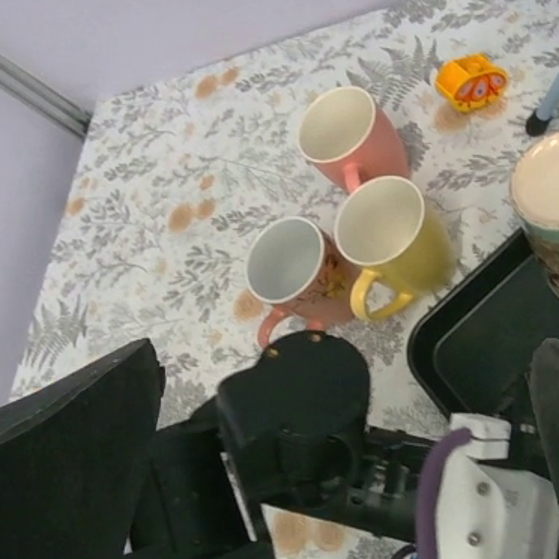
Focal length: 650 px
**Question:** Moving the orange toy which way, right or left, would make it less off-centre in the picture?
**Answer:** Left.

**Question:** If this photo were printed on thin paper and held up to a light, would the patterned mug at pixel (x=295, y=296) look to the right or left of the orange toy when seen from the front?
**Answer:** Left.

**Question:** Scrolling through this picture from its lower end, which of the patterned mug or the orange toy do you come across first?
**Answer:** The patterned mug.

